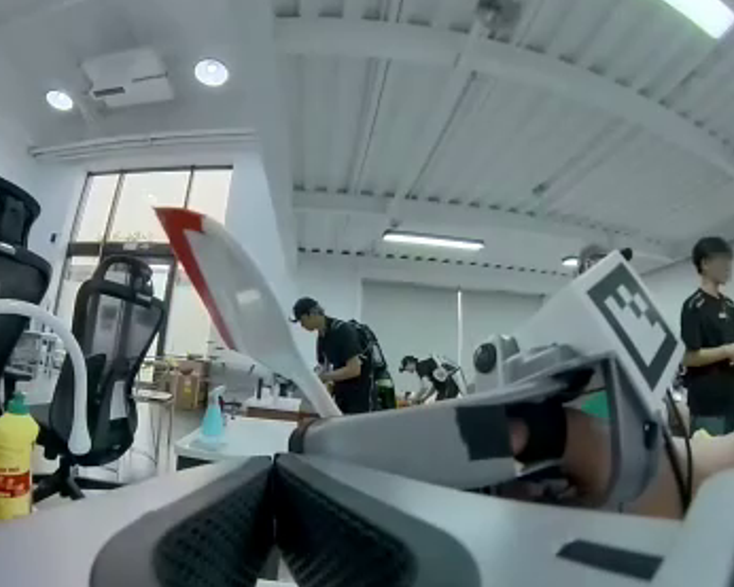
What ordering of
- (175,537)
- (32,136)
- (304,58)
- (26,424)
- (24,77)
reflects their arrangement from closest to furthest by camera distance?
(175,537)
(26,424)
(304,58)
(24,77)
(32,136)

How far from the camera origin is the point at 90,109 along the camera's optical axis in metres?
3.481

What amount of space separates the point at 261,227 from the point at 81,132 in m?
3.732

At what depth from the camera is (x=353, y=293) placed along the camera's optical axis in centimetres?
485.0

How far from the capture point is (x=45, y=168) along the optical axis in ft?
12.390

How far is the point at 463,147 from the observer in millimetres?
2550

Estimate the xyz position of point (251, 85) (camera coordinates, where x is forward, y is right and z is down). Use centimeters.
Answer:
(162.7, -61.5, -125.7)

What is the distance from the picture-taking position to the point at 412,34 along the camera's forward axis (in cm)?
147.7

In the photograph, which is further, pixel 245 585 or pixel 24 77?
pixel 24 77

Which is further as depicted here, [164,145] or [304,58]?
[164,145]

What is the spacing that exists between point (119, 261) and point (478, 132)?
2.530 meters

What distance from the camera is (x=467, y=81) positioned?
1895 millimetres

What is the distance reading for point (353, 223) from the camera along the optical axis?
3.852m

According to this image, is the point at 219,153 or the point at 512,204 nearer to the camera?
the point at 512,204

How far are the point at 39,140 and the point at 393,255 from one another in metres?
6.543

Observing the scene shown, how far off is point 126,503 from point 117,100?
5.982m

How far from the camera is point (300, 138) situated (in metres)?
2.400

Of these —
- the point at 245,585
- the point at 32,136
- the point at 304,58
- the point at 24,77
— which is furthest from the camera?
the point at 32,136

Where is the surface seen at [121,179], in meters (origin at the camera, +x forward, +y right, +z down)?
(4.468, -4.283, -2.200)

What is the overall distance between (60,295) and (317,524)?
626.4cm

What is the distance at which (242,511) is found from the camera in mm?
76

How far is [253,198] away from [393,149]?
296.5cm

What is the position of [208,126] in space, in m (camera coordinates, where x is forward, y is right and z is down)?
(4.126, -2.253, -2.621)
